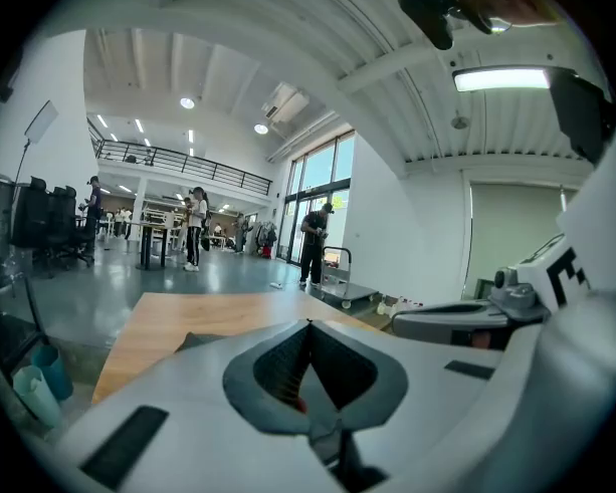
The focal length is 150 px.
Which sits further from the lens, the table @ (179, 312) or the point at (308, 188)? Answer: Probably the point at (308, 188).
I'd like the distance from the camera to the point at (311, 202). [metres] Answer: It's 4.94 metres away.
Which one's nearer, the point at (416, 155) or the point at (409, 186)? Answer: Looks like the point at (416, 155).
Which of these is closer to the viewer: the point at (200, 182) or the point at (400, 228)? Answer: The point at (400, 228) is nearer the lens.
I'd like the distance from the camera to the point at (423, 265). [metres] Answer: 2.14 metres from the camera.
